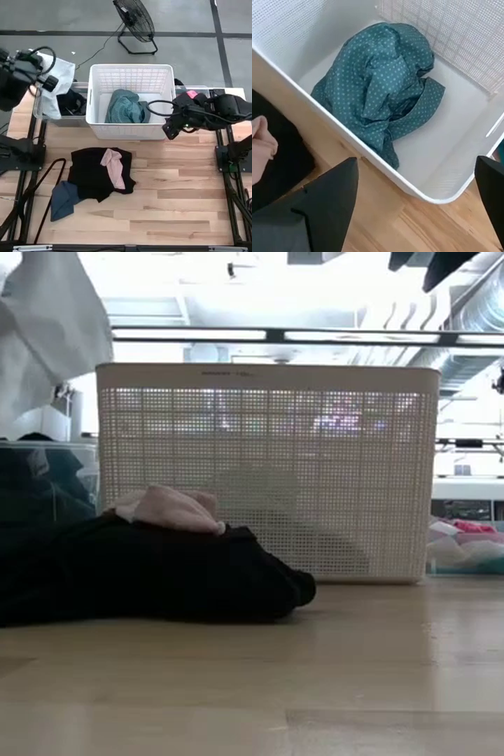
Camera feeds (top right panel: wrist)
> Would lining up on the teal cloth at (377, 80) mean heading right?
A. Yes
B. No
B. No
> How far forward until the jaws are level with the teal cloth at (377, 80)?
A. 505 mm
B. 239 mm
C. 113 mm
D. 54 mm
B. 239 mm
